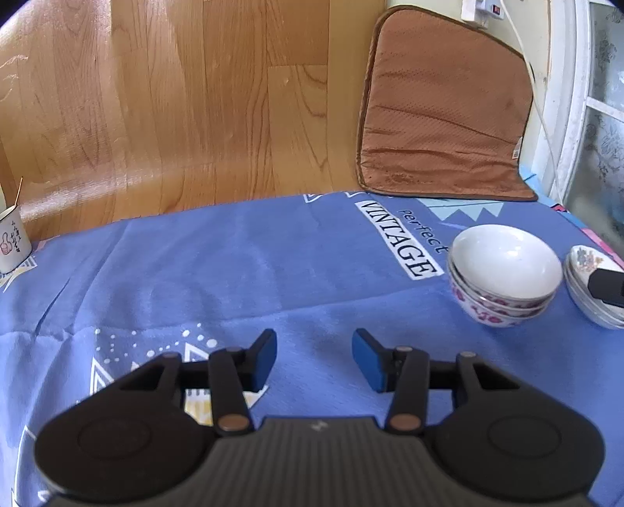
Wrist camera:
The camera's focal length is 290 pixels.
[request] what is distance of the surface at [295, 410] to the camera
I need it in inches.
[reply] About 6.1 in.
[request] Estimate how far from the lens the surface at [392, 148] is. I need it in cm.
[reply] Somewhere near 42.6 cm.
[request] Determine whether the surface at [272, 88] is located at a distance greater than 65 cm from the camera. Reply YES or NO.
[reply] NO
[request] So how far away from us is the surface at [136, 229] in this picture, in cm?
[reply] About 33.3 cm.
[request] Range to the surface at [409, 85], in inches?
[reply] Maybe 14.5 in.
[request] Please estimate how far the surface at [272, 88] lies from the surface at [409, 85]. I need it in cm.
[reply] Just about 20.9 cm.
